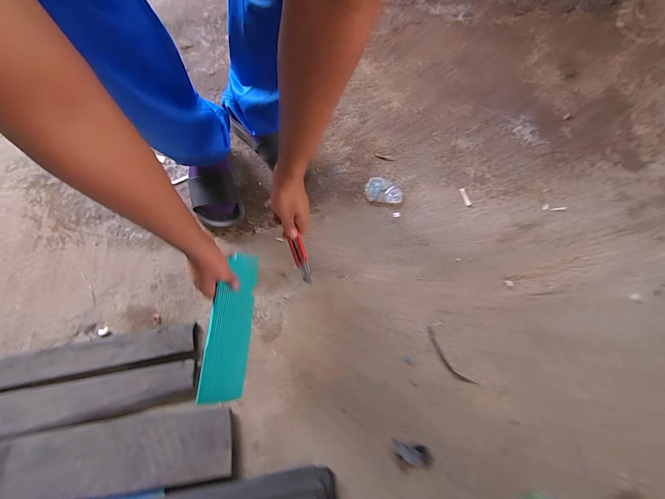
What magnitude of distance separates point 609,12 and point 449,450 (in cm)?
155.5

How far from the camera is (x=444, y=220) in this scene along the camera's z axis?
78.6 centimetres

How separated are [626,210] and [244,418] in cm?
117.0

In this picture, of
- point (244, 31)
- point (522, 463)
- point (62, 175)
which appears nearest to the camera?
point (62, 175)

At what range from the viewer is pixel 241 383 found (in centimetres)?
56.9

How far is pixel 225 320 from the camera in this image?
1.846ft

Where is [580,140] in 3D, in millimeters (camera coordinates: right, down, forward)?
(774, -340, 910)

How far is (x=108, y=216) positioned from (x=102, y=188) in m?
0.502

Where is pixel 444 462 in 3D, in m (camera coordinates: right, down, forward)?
(0.232, 0.440, 0.603)

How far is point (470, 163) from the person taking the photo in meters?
0.863

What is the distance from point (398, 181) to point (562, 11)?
94.5 centimetres

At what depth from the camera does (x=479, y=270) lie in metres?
0.750

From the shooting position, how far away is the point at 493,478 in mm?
596

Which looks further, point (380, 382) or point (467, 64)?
point (467, 64)

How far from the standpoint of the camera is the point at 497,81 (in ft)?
3.111

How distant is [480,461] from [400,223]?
21.77 inches

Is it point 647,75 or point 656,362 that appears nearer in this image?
point 656,362

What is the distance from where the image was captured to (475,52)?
3.195ft

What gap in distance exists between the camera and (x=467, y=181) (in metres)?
0.849

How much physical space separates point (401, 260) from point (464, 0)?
100.2 centimetres

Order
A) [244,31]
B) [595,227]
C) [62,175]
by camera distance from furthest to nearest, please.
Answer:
[595,227] → [244,31] → [62,175]

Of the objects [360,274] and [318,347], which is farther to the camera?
[360,274]

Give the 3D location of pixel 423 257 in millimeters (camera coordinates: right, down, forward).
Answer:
(235, 20, 754)
